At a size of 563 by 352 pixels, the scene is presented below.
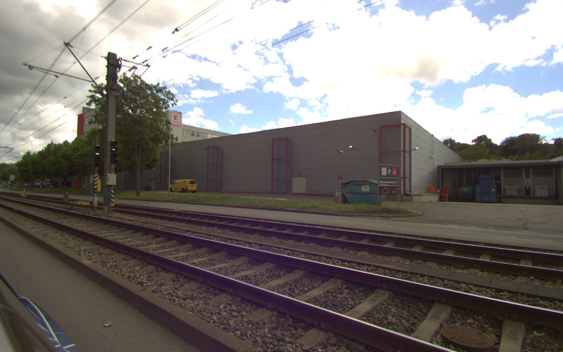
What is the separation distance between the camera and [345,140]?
35435 millimetres

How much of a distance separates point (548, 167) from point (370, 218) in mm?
42674

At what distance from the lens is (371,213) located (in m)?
16.8

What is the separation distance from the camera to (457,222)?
13.9m

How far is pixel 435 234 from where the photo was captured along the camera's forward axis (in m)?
9.74

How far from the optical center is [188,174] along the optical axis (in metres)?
54.5

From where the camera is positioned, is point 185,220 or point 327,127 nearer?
point 185,220

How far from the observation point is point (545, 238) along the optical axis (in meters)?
9.41

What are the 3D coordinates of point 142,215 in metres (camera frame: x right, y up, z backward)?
(-6.18, -1.81, -13.40)

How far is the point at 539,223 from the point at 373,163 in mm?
20045

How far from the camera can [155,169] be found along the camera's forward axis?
55.2 meters

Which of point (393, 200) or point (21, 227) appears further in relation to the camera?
point (393, 200)

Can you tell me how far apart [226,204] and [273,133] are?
2023 centimetres

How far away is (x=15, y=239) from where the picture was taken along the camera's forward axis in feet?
26.4

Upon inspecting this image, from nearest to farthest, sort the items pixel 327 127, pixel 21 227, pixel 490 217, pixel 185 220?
pixel 21 227 < pixel 185 220 < pixel 490 217 < pixel 327 127

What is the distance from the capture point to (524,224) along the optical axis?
1327 centimetres

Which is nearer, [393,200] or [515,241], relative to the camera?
[515,241]

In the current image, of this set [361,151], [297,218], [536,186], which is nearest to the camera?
[297,218]

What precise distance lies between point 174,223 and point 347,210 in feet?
34.2

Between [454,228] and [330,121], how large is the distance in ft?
85.8

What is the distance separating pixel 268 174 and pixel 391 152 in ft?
58.6

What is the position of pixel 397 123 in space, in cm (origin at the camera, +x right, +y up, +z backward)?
(1310, 540, -3178)

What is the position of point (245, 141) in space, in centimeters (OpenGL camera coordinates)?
(-488, 503, -4569)
